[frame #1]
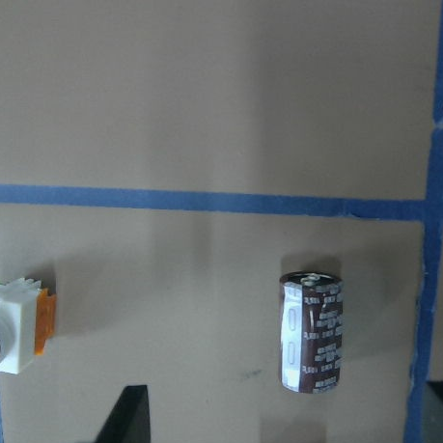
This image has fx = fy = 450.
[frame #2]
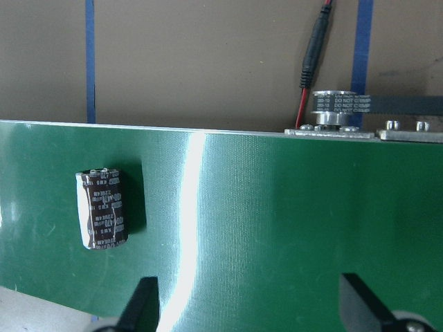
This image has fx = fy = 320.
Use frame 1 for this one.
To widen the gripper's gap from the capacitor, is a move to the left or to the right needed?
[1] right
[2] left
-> 2
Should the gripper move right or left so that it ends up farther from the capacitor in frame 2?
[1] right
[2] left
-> 1
